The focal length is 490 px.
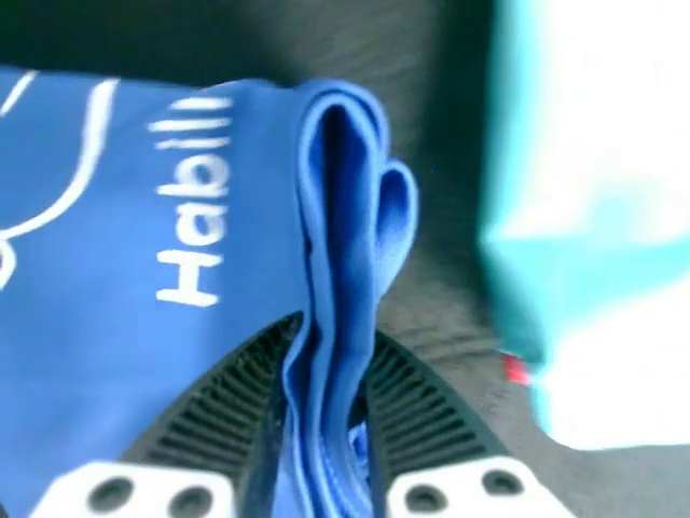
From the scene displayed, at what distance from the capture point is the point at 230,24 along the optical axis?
0.157 meters

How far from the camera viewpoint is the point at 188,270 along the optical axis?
168mm

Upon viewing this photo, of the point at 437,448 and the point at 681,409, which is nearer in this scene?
the point at 437,448

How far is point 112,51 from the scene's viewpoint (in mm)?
162

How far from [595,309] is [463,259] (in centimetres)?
6.4

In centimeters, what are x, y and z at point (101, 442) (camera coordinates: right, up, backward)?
(-8.8, -7.1, -18.2)

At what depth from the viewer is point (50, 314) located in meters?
0.174

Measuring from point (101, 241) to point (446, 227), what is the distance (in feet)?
0.387

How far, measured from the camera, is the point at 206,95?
0.155 meters

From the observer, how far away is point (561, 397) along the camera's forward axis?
0.395 feet

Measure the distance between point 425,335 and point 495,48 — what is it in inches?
3.99

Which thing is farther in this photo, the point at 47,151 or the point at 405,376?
the point at 47,151

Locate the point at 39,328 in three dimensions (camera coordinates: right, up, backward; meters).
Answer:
(-0.108, -0.027, -0.176)

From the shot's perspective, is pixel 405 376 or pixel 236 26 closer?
pixel 405 376

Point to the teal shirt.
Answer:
(588, 216)

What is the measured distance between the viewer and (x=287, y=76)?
6.29 inches

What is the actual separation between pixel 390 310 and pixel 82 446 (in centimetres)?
12.5

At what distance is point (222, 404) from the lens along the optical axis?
0.096 metres
